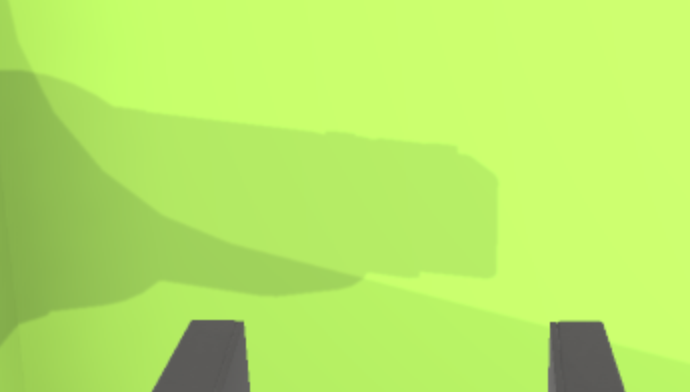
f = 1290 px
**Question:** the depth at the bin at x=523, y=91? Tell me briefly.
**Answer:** About 0.212 m.

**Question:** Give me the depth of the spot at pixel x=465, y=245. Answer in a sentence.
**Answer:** The camera is 0.230 m from the spot at pixel x=465, y=245.

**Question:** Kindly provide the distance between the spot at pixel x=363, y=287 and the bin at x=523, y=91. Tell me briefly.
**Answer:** approx 0.054 m

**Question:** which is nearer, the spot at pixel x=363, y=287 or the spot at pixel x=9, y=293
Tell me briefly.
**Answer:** Should be the spot at pixel x=363, y=287.

